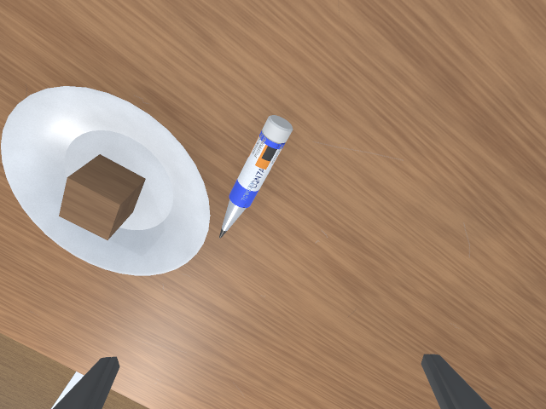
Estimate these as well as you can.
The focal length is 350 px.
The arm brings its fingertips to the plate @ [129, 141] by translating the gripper 91 mm to the left, 37 mm up and 136 mm forward.
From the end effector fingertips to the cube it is 147 mm.
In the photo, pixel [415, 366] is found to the right of the gripper.
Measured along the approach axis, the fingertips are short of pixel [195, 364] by 157 mm.
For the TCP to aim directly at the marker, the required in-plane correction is 8 mm to the left and 28 mm up.
